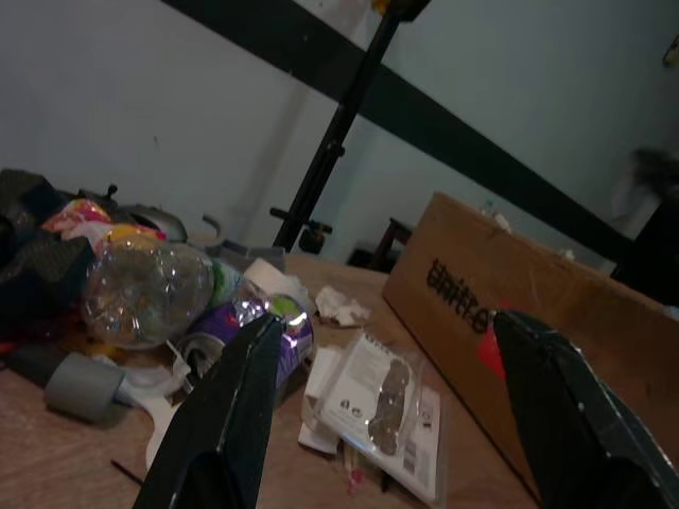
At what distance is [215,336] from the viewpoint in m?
0.267

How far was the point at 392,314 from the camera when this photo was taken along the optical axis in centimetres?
58.1

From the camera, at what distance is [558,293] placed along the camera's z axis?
385mm

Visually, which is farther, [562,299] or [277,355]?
[562,299]

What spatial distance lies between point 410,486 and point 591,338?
0.193 metres

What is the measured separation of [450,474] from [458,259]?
9.87 inches

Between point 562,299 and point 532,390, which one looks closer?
point 532,390

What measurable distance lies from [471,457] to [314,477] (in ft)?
0.559

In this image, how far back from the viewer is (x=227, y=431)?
0.221 ft

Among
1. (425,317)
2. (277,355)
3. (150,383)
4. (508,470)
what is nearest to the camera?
(277,355)

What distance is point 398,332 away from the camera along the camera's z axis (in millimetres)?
537

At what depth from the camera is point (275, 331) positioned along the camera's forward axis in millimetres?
100

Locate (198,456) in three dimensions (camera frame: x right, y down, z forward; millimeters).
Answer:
(-22, 30, 64)

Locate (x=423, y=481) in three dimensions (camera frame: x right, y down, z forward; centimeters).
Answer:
(5.3, 15.2, 28.7)

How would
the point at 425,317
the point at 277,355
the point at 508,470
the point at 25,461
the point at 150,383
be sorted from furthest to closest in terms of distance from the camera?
1. the point at 425,317
2. the point at 508,470
3. the point at 150,383
4. the point at 25,461
5. the point at 277,355

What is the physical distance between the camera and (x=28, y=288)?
0.710 feet

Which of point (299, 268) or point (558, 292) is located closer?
point (558, 292)

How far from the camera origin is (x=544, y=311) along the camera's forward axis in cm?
39.0

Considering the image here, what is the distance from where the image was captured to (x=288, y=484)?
245mm

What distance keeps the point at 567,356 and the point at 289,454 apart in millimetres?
224

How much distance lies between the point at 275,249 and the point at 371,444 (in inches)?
10.65

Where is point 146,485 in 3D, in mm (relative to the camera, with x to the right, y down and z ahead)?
(-29, 33, 62)

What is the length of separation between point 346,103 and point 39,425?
112.6 centimetres
